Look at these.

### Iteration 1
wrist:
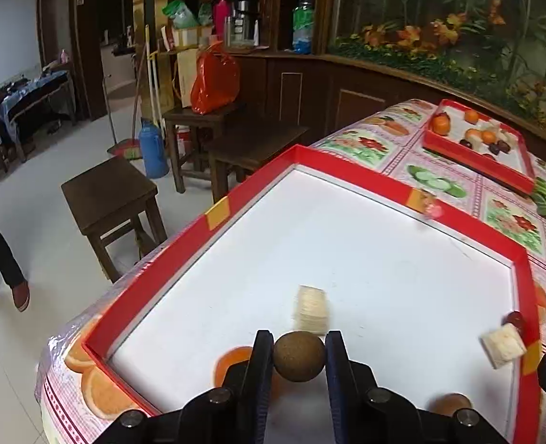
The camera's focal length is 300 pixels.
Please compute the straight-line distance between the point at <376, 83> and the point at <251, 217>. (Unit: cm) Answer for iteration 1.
About 115.6 cm


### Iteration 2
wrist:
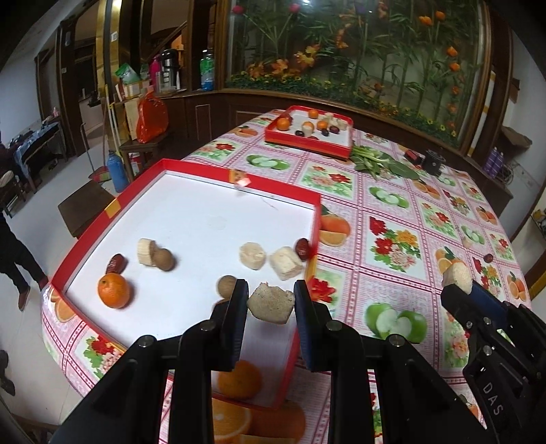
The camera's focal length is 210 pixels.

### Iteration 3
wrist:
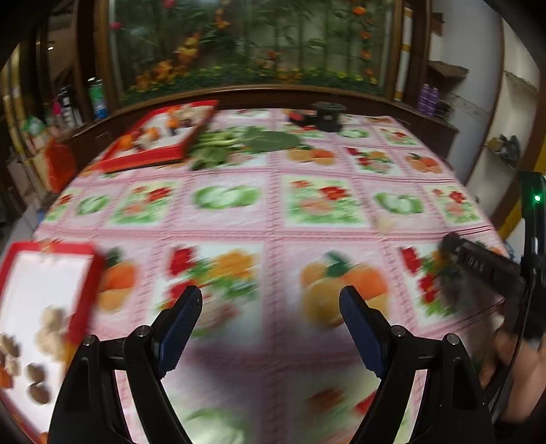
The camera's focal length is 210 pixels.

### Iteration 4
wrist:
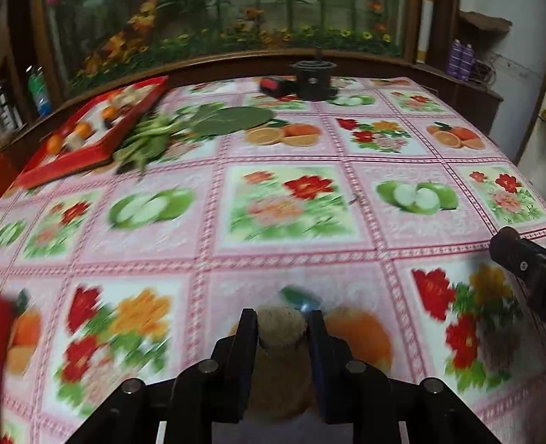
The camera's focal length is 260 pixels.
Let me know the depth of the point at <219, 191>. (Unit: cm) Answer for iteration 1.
About 115.5 cm

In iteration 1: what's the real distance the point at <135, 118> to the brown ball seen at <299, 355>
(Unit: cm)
About 208.8 cm


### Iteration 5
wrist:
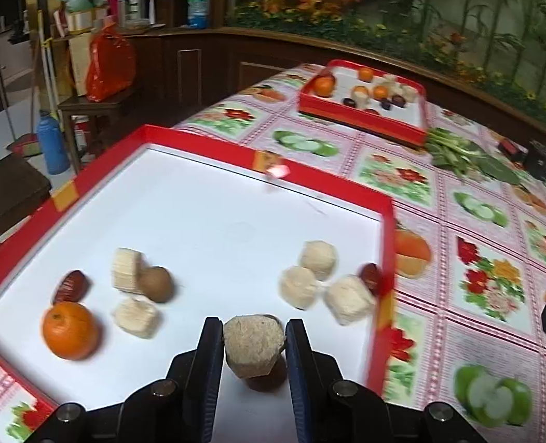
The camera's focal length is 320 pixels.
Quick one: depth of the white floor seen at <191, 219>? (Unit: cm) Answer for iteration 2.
About 23.7 cm

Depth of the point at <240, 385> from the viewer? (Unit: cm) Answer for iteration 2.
About 10.9 cm

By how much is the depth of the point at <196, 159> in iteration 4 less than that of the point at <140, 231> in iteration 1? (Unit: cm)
86.8 cm

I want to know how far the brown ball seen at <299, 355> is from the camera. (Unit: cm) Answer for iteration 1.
About 10.1 cm

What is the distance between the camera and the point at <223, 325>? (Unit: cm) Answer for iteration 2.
About 8.2 cm

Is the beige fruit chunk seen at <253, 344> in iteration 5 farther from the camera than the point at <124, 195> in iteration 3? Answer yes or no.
No

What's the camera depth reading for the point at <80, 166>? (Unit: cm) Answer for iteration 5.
About 132.3 cm

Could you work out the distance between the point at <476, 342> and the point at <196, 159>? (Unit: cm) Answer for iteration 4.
About 26.8 cm

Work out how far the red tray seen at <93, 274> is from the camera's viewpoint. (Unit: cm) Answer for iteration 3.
About 14.4 cm

